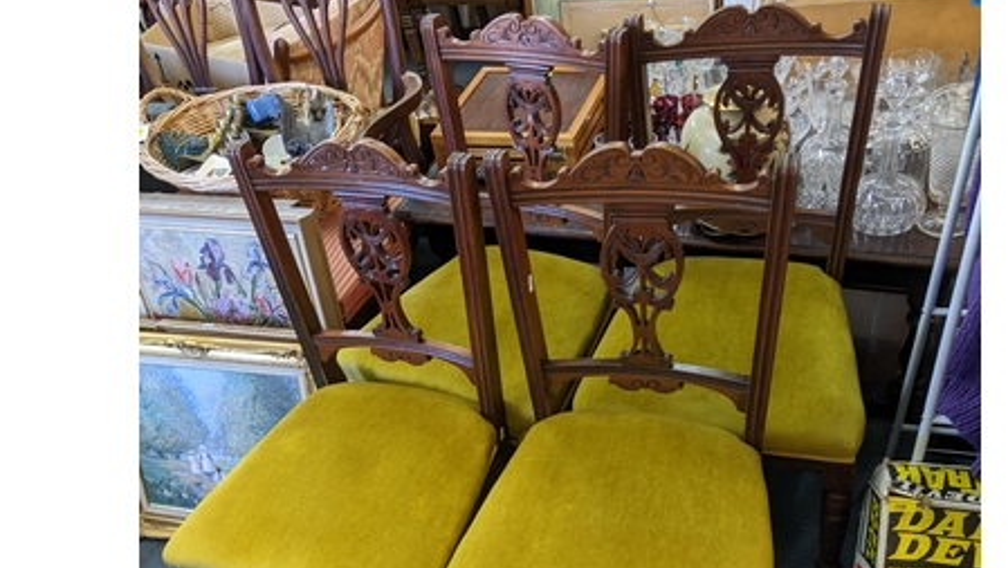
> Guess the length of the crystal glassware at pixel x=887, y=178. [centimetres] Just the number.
28
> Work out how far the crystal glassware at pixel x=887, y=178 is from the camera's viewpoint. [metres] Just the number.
1.96
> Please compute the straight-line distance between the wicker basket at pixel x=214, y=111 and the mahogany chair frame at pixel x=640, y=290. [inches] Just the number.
46
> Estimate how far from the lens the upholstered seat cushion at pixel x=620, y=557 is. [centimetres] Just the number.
149
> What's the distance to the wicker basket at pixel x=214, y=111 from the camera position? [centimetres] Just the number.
226
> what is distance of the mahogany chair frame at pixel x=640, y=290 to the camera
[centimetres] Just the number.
154
